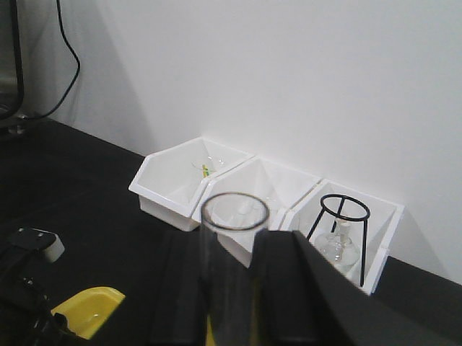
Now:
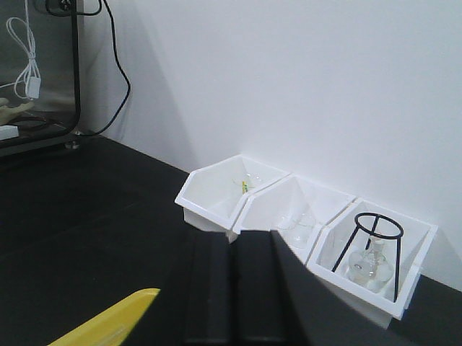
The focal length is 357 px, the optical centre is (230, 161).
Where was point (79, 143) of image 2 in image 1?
[24, 128]
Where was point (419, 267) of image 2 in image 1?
[386, 249]
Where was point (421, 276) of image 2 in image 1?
[389, 258]
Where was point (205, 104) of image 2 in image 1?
[162, 82]
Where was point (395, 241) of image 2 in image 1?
[361, 223]
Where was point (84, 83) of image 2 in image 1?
[27, 60]
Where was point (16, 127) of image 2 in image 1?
out of view
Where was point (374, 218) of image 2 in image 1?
[340, 199]
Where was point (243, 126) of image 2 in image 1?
[204, 106]
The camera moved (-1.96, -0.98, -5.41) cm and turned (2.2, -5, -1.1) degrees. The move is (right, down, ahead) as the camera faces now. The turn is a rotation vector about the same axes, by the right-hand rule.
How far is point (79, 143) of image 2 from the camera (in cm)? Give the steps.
Same point in image 1: (24, 128)
Lens distortion: small
With the camera's turn undone = (24, 128) rotated by (-2.2, 5, 1.1) degrees = (65, 139)
Parallax in x = 65 − 79 = -14 px
Pixels from centre = 65 − 230 = -165 px
Depth = (focal length × move right − pixels from centre × move ahead) ÷ parallax = (357 × (-1.96) − (-165) × (-5.41)) ÷ (-14) = (-699.72 − 892.65) ÷ (-14) = -1592.37 ÷ (-14) = 113.7 cm
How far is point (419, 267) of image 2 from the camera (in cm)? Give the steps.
Same point in image 1: (386, 249)
Lens distortion: small
With the camera's turn undone = (386, 249) rotated by (-2.2, 5, 1.1) degrees = (425, 271)
Parallax in x = 425 − 419 = 6 px, too small to triangulate
Depth by eye ≈ 54.7 cm
